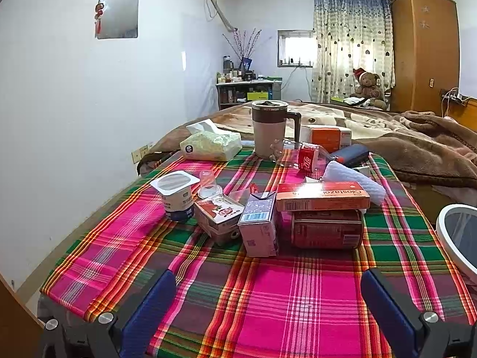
How much distance separates the camera from the tissue pack @ (211,143)? About 510 mm
wondering how long the flat orange box @ (321,196) is About 109 mm
Can you estimate how far the plaid cloth @ (301,299) is from the yogurt cup @ (177,196)? About 216 mm
So how far away from us is the cola bottle @ (308,159) in this picture? About 445 mm
